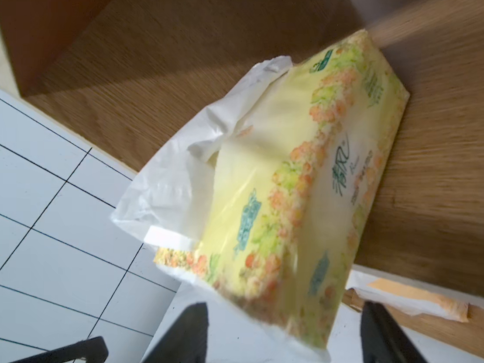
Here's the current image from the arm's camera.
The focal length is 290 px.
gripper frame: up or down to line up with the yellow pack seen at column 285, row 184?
up
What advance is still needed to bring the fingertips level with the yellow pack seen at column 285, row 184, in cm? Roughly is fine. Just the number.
3
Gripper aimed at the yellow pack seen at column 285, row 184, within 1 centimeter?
no
